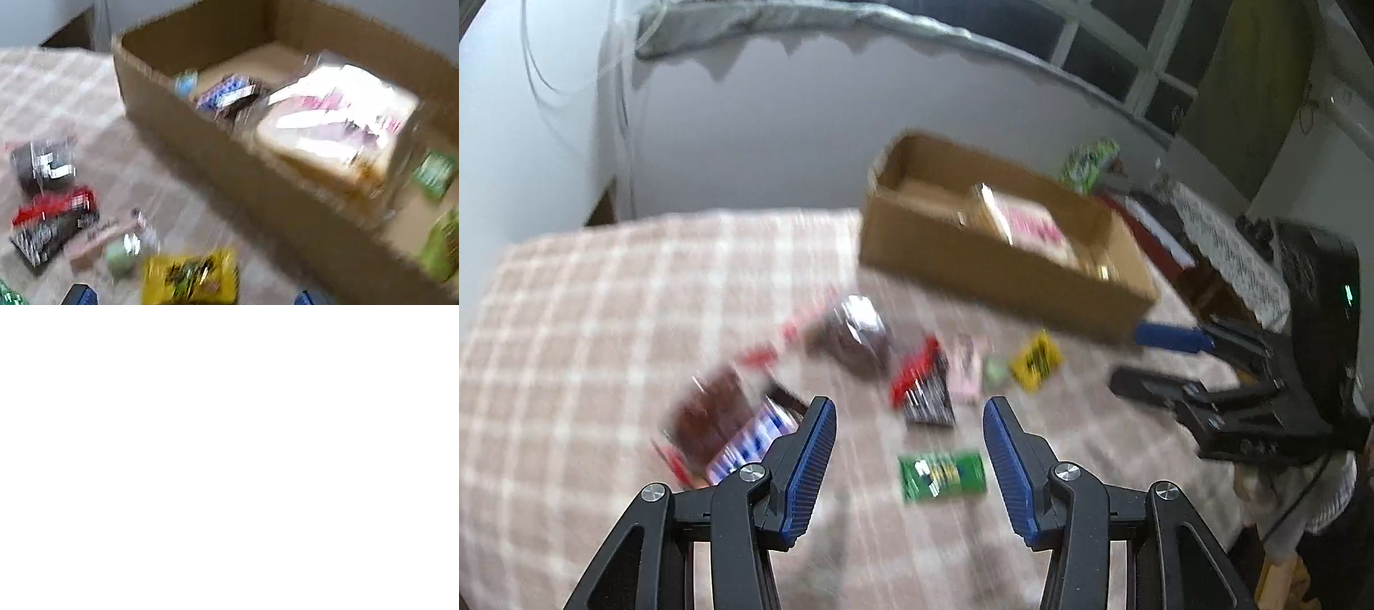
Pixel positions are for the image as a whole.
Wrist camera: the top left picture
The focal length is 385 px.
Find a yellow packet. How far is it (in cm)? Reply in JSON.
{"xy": [190, 279], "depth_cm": 18.6}
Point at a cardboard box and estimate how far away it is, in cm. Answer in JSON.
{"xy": [321, 201], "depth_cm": 14.3}
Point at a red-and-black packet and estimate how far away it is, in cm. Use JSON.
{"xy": [53, 226], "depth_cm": 21.1}
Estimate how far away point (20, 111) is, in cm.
30.3
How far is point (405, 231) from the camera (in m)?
0.192
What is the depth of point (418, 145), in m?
0.233
